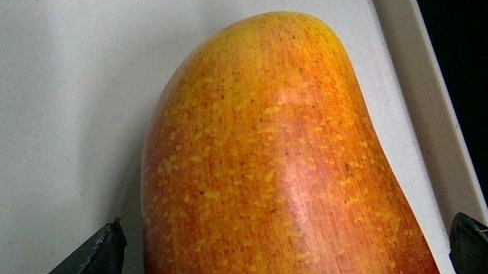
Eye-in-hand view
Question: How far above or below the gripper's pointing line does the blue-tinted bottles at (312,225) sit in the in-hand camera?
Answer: I'd need a view that shows the blue-tinted bottles, and this one doesn't.

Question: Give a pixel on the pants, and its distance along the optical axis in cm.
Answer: This photo doesn't show any pants.

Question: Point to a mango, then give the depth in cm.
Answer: (290,213), 7.0cm

